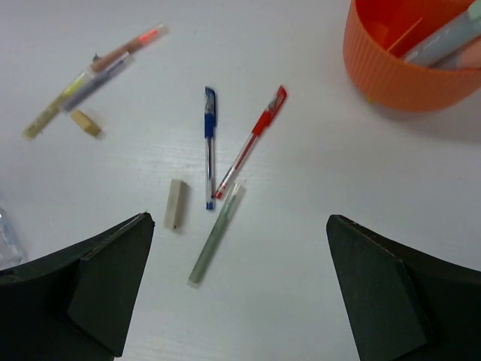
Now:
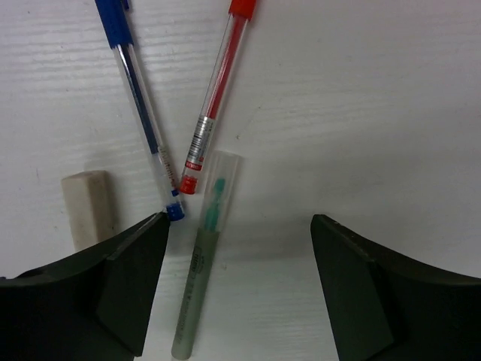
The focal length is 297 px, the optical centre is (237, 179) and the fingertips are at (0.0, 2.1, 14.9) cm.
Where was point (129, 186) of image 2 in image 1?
[194, 193]
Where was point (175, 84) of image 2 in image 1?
[225, 155]
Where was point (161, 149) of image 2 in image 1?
[211, 178]
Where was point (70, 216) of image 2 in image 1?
[169, 193]
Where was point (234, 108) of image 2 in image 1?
[245, 167]
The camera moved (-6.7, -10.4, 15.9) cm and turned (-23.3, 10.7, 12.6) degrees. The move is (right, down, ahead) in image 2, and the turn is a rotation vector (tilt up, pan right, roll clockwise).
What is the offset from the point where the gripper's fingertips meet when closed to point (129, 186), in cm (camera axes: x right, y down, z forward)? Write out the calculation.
In image 1: (194, 193)
Lens distortion: small
Without the rotation = (194, 193) rotated by (23.3, -10.7, -12.6) degrees = (121, 83)
Shift in y = 83 − 186 = -103 px
Pixels from centre = 83 − 179 = -96 px
Depth = (focal length × move down − pixels from centre × move ahead) / shift = (297 × (-10.4) − (-96) × 15.9) / (-103) = (-3088.8 − (-1526.4)) / (-103) = -1562.4 / (-103) = 15.2 cm
Right of the camera = (x − centre x) × depth / focal length = (129 − 237) × 15.2 / 297 = -5.5 cm
Down from the camera = (y − centre y) × depth / focal length = (186 − 179) × 15.2 / 297 = 0.4 cm
Offset = (right, down, depth) − fingertips = (-5.5, 0.4, 15.2) − (0.0, 2.1, 14.9) = (-5.5, -1.7, 0.3) cm
Between the fingers? no
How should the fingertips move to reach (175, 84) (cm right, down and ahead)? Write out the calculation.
In image 1: (225, 155)
Lens distortion: small
Without the rotation = (225, 155) rotated by (23.3, -10.7, -12.6) degrees = (142, 30)
Shift in y = 30 − 84 = -54 px
Pixels from centre = 30 − 179 = -149 px
Depth = (focal length × move down − pixels from centre × move ahead) / shift = (297 × (-10.4) − (-149) × 15.9) / (-54) = (-3088.8 − (-2369.1)) / (-54) = -719.7 / (-54) = 13.3 cm
Right of the camera = (x − centre x) × depth / focal length = (175 − 237) × 13.3 / 297 = -2.8 cm
Down from the camera = (y − centre y) × depth / focal length = (84 − 179) × 13.3 / 297 = -4.3 cm
Offset = (right, down, depth) − fingertips = (-2.8, -4.3, 13.3) − (0.0, 2.1, 14.9) = (-2.8, -6.4, -1.6) cm
Between the fingers? no
